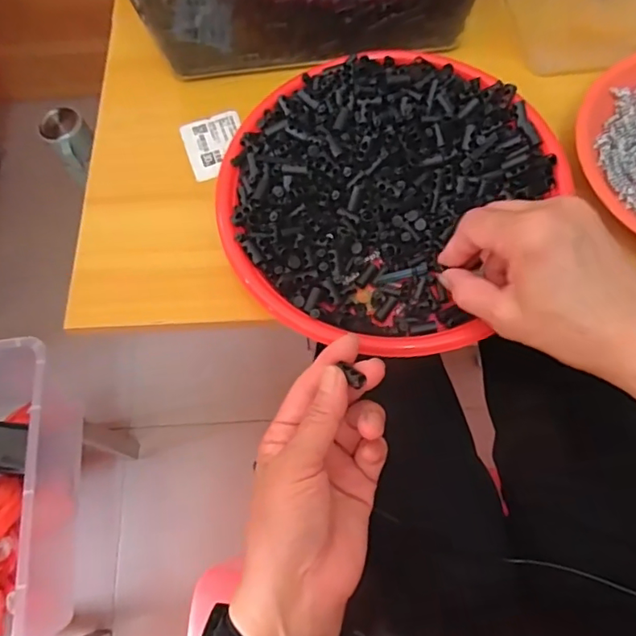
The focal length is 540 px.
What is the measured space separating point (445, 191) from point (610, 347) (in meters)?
0.170

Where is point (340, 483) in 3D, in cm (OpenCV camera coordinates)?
(1.3, 9.5, 31.3)

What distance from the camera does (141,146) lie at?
0.464 m

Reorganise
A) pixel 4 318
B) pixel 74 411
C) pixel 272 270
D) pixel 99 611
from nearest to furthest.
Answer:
pixel 272 270, pixel 74 411, pixel 99 611, pixel 4 318

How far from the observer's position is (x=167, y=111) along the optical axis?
48.6 cm

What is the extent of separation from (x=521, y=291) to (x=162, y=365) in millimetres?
660

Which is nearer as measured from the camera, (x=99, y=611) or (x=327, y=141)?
(x=327, y=141)

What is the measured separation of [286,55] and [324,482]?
13.70 inches

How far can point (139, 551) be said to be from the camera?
31.69 inches

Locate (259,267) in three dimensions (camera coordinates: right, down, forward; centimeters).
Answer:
(-4.0, -3.4, 37.0)

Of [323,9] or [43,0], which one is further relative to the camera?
[43,0]

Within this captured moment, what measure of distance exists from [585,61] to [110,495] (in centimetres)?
80.9

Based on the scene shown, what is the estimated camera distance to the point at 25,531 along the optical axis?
1.581 ft

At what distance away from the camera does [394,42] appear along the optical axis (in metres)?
0.448

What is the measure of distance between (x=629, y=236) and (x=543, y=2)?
9.64 inches

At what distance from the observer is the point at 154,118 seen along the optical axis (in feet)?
1.577

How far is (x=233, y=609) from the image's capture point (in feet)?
0.889

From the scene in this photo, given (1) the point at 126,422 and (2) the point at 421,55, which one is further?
(1) the point at 126,422

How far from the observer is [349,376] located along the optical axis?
11.64 inches

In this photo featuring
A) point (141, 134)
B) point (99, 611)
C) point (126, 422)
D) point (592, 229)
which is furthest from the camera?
point (126, 422)

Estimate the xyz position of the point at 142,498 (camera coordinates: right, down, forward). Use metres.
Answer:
(-0.264, 0.271, 0.815)

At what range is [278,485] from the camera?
272mm

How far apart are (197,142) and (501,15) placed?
0.934 ft
